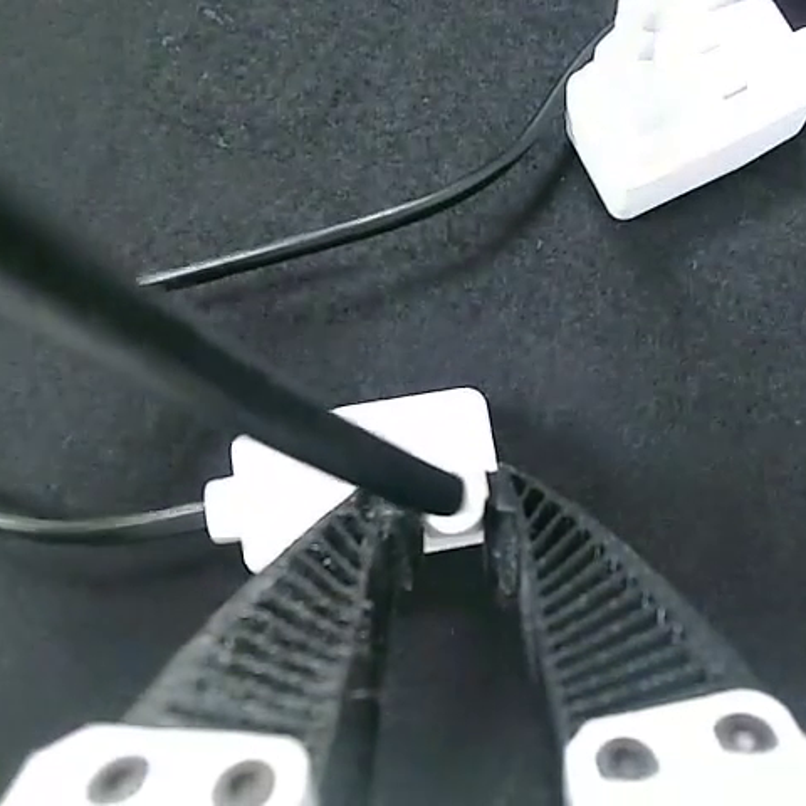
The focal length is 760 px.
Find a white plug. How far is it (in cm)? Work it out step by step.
Position in the image: (692, 88)
Opposite edges: (572, 137), (790, 28)
Apparent size = sqrt((790 - 572)^2 + (137 - 28)^2) = 244 px
Actual size ≈ 4.9 cm
Depth = focal length * actual size / apparent size = 760 * 4.9 / 244 = 15.3 cm
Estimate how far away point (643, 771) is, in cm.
7.5
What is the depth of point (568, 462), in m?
0.159
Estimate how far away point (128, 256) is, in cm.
17.4
